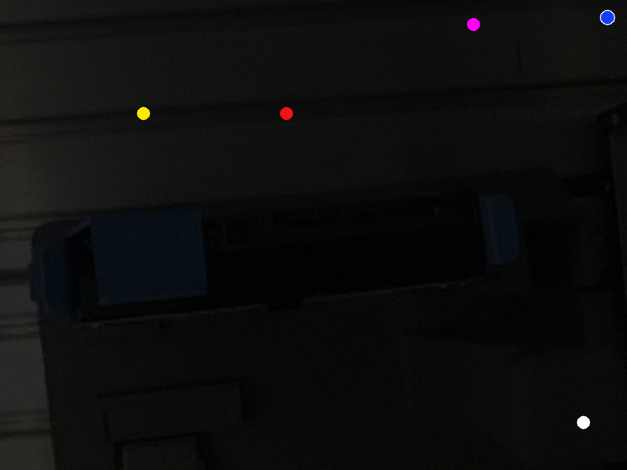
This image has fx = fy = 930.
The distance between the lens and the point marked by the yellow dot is 38 cm.
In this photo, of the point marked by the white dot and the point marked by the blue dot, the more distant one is the point marked by the blue dot.
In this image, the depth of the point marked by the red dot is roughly 39 cm.
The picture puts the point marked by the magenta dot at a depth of 40 cm.
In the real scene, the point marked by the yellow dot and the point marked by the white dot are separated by 21 cm, point to point.
